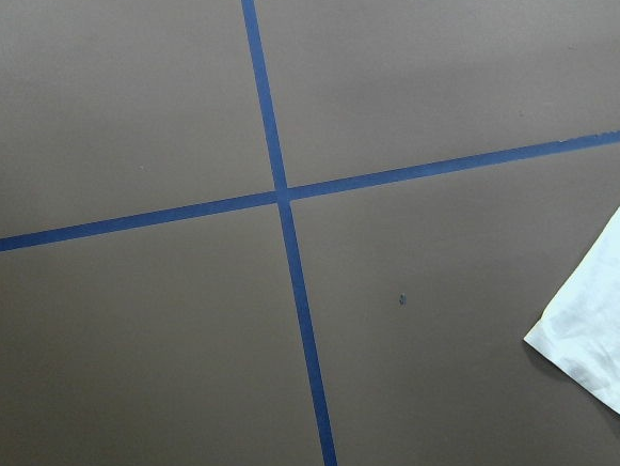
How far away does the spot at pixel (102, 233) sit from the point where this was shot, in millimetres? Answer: 386mm
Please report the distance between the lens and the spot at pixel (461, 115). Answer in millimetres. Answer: 406mm
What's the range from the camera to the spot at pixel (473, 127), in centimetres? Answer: 40.6cm
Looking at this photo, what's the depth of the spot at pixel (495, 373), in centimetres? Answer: 39.8cm
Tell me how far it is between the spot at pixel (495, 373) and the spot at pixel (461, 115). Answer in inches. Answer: 8.2in
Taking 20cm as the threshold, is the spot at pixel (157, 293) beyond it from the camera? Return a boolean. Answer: true
